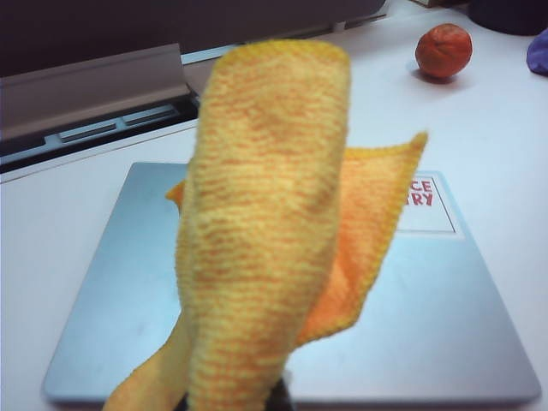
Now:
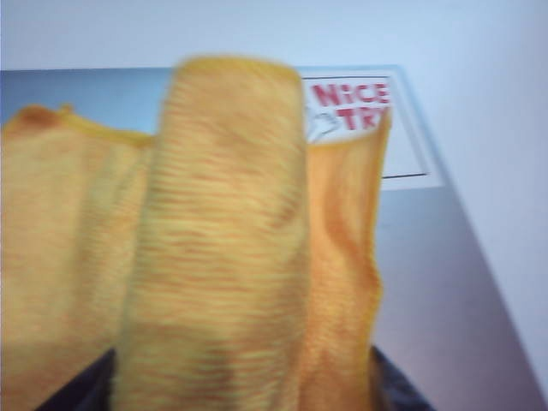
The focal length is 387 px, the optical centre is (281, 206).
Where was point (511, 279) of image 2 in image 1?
[514, 302]
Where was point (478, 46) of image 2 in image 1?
[502, 163]
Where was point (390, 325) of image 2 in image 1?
[423, 304]
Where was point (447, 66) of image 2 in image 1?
[478, 174]
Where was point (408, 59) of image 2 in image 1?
[449, 169]
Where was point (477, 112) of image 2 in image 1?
[498, 203]
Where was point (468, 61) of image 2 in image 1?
[494, 171]
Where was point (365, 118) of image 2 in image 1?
[414, 198]
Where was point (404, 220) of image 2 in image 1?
[436, 254]
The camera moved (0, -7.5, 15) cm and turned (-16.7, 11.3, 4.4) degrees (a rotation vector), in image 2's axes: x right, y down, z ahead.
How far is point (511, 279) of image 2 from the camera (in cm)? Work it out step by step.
In image 1: (514, 302)
Lens distortion: small
Without the rotation = (514, 302) rotated by (16.7, -11.3, -4.4) degrees = (418, 170)
Shift in y = 170 - 279 = -109 px
Pixels from centre = 170 - 206 = -36 px
Depth = (focal length · move down - pixels from centre · move ahead) / shift = (387 · (-7.5) - (-36) · 15) / (-109) = (-2902.5 - (-540)) / (-109) = -2362.5 / (-109) = 21.7 cm
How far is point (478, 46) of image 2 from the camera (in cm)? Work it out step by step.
In image 1: (502, 163)
Lens distortion: small
Without the rotation = (502, 163) rotated by (16.7, -11.3, -4.4) degrees = (415, 36)
Shift in x = 415 - 478 = -63 px
Pixels from centre = 415 - 281 = 134 px
Depth = (focal length · move right - pixels from centre · move ahead) / shift = (387 · 0 - 134 · 15) / (-63) = (0 - 2010) / (-63) = -2010 / (-63) = 31.9 cm
